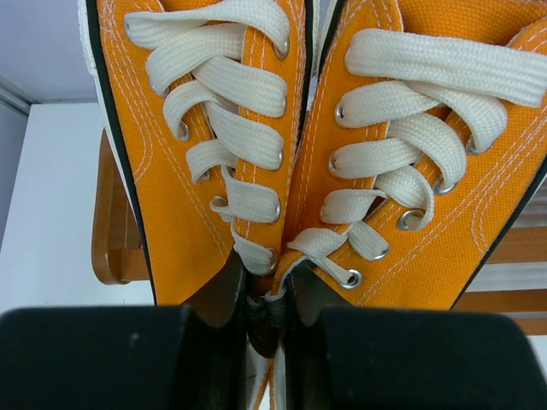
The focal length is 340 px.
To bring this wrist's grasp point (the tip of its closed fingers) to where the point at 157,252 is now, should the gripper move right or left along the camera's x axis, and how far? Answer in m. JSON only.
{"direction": "left", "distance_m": 0.048}

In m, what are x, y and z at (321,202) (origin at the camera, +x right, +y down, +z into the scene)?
(0.016, -0.001, 0.116)

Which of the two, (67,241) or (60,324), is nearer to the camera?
(60,324)

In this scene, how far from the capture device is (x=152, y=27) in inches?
3.98

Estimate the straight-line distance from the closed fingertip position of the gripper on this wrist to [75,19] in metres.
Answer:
0.453

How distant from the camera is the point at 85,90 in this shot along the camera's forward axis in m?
0.586

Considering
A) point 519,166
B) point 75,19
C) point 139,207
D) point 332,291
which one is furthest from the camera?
point 75,19

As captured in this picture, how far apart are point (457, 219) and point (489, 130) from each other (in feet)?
0.107

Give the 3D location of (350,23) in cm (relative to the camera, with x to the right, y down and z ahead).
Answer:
(2.2, -5.3, 9.6)

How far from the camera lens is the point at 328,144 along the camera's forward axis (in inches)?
4.33

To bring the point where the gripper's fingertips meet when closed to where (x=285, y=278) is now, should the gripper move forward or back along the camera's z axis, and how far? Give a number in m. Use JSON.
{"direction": "back", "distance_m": 0.046}

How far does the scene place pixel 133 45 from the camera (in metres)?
0.107

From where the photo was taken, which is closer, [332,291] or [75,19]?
[332,291]

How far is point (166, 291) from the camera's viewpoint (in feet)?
0.511

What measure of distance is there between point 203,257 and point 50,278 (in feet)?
1.739

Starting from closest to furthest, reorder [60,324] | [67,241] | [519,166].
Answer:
[60,324] < [519,166] < [67,241]

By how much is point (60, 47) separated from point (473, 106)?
1.845ft

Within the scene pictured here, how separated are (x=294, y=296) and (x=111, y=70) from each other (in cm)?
9.6

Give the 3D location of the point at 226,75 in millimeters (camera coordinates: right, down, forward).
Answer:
(-14, -38, 97)

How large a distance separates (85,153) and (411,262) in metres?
0.621

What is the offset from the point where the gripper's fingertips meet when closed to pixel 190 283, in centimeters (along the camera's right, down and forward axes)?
(-3.4, 1.6, 0.1)

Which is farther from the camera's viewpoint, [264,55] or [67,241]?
[67,241]

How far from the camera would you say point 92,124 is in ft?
1.997

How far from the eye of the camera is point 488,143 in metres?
0.102

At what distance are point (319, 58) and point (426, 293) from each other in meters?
0.095

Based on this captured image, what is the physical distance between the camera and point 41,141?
61.2 centimetres

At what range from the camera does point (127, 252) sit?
0.211 meters
